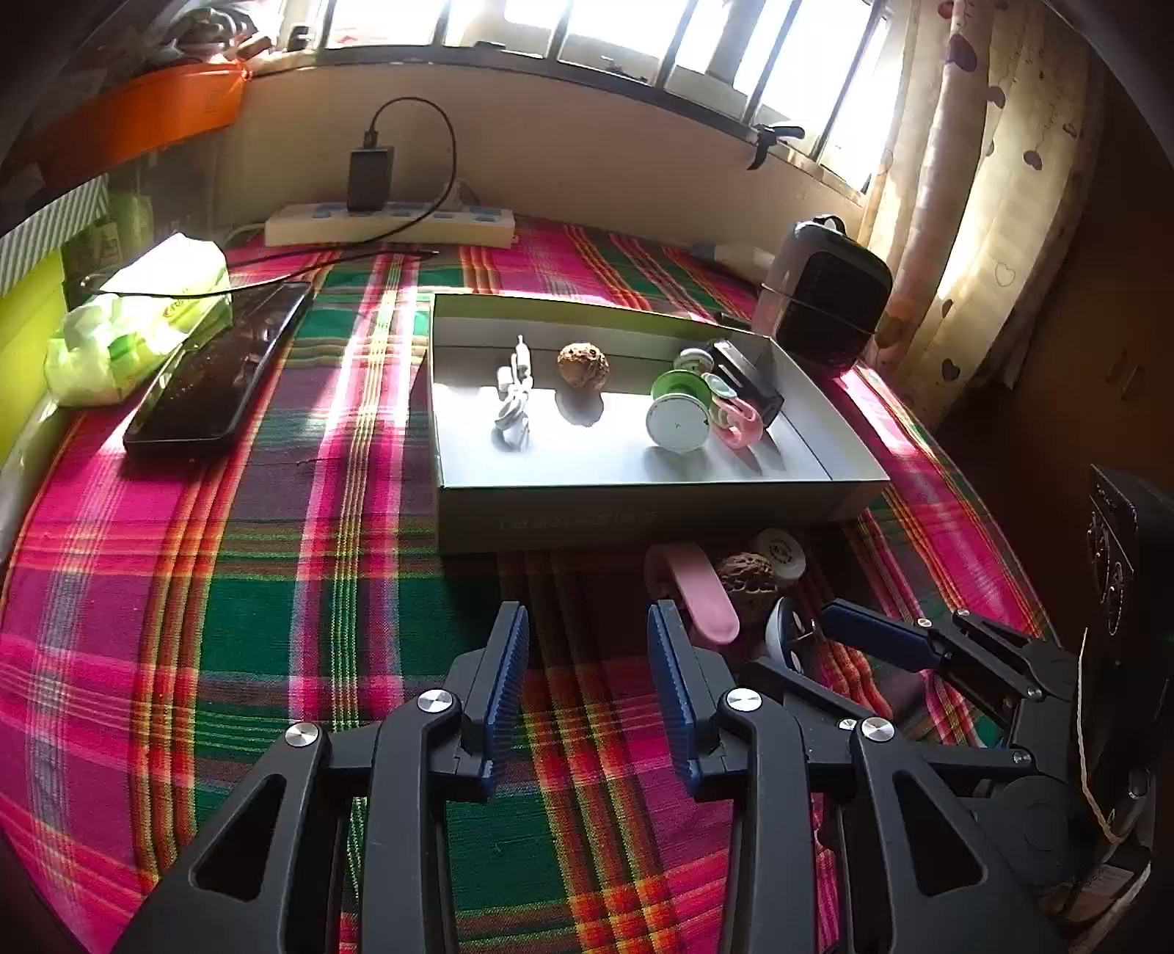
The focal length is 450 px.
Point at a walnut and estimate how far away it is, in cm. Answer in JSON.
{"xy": [580, 362], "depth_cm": 23.0}
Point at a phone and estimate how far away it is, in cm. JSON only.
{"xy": [210, 385], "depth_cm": 16.7}
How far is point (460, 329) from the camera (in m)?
0.24
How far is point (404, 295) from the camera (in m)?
0.28
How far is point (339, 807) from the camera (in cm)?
5.8
